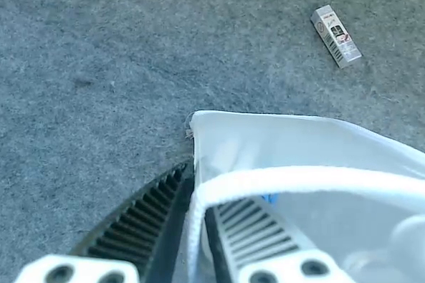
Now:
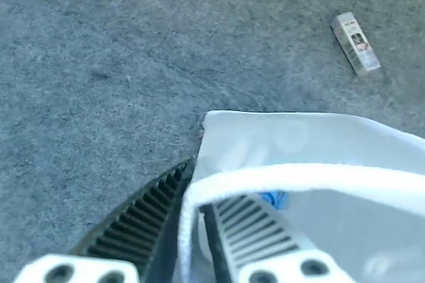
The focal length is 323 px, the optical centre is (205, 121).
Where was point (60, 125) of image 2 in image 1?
[46, 134]
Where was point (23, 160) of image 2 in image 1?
[10, 172]
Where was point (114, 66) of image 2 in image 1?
[97, 73]
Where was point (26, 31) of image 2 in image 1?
[8, 43]
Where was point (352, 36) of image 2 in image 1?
[332, 29]
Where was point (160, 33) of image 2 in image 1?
[142, 37]
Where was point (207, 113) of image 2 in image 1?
[194, 114]
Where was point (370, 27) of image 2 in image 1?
[349, 19]
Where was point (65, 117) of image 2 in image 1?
[51, 126]
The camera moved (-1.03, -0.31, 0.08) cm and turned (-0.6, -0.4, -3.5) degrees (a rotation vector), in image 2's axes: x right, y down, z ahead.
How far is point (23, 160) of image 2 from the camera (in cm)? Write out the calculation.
Match in image 1: (10, 172)
Lens distortion: small
With the camera's turn undone = (10, 172) rotated by (0.6, 0.4, 3.5) degrees = (11, 156)
Shift in x = 11 - 23 = -12 px
Pixels from centre = 11 - 205 = -194 px
Depth = (focal length * move right - pixels from centre * move ahead) / shift = (323 * (-1.03) - (-194) * 0.08) / (-12) = (-332.69 - (-15.52)) / (-12) = -317.17 / (-12) = 26.4 cm
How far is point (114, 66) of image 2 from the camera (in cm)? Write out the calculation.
Match in image 1: (97, 73)
Lens distortion: small
With the camera's turn undone = (97, 73) rotated by (0.6, 0.4, 3.5) degrees = (103, 63)
Shift in x = 103 - 114 = -11 px
Pixels from centre = 103 - 205 = -102 px
Depth = (focal length * move right - pixels from centre * move ahead) / shift = (323 * (-1.03) - (-102) * 0.08) / (-11) = (-332.69 - (-8.16)) / (-11) = -324.53 / (-11) = 29.5 cm
